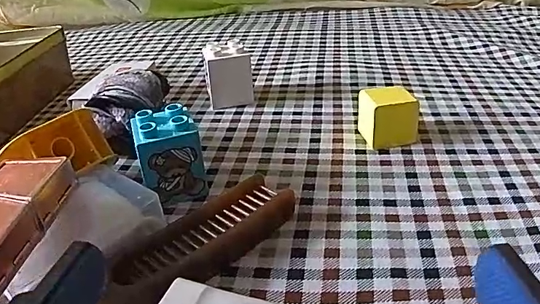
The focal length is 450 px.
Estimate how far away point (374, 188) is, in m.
0.223
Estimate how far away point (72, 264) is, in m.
0.090
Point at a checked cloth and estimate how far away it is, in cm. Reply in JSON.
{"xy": [539, 170], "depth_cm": 22.6}
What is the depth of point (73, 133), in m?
0.209
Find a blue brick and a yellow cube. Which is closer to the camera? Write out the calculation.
Blue brick: pixel (168, 152), depth: about 20.7 cm
Yellow cube: pixel (387, 117), depth: about 25.0 cm
Depths: 20.7 < 25.0
Closer to the camera: blue brick
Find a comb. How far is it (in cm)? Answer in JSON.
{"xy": [202, 242], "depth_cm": 17.6}
